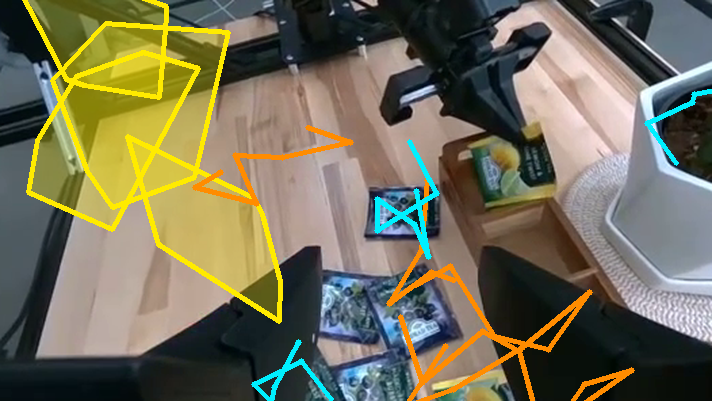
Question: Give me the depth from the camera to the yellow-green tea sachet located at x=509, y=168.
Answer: Approximately 15.9 inches.

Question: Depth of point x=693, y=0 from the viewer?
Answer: I'd say 77.9 inches.

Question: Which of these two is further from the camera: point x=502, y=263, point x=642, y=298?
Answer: Point x=642, y=298 is the more distant one.

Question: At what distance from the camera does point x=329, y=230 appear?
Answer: 18.4 inches.

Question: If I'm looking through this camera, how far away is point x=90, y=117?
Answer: About 26.0 inches from the camera.

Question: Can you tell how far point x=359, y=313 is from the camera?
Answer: It's 15.8 inches away.

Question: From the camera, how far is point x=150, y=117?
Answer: Somewhere near 25.6 inches.

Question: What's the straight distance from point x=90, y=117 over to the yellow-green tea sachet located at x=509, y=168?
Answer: Straight line: 24.0 inches.

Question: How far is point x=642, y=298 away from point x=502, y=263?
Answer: 13.6 inches or so.

